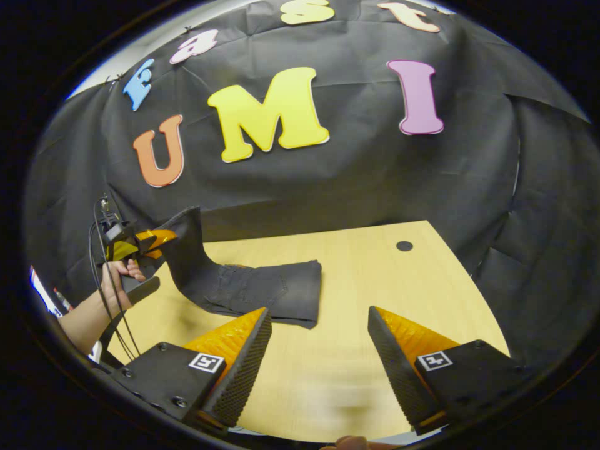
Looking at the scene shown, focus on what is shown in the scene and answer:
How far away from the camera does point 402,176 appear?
55.9 centimetres

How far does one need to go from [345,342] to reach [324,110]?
2.221 ft

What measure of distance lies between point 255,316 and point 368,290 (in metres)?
0.40

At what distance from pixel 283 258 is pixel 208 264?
0.24 meters

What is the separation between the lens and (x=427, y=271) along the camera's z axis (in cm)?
45.5

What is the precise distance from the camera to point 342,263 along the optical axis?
57.4 cm

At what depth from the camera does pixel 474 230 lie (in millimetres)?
575

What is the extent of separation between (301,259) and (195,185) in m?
0.50

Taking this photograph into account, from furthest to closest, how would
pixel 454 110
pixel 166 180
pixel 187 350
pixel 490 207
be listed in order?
pixel 166 180, pixel 490 207, pixel 454 110, pixel 187 350

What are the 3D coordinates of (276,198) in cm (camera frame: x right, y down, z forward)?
(-7.8, -9.9, 65.5)

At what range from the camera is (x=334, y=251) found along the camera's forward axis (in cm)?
63.3

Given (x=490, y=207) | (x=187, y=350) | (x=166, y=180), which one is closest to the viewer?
(x=187, y=350)

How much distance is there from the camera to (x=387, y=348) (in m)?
0.09

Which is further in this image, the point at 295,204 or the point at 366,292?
the point at 295,204

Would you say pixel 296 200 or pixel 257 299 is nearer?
pixel 257 299

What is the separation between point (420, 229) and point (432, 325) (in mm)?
430

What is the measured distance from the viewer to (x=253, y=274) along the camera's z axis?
1.857 ft

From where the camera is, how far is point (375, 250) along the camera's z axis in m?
0.59

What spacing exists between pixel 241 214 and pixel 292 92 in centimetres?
49.3

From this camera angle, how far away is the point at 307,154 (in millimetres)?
576

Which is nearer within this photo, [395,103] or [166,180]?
[395,103]

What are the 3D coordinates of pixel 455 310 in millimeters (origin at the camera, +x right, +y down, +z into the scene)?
(347, 220, 312)

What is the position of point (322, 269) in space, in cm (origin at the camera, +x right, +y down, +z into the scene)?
(6.5, 14.7, 56.6)
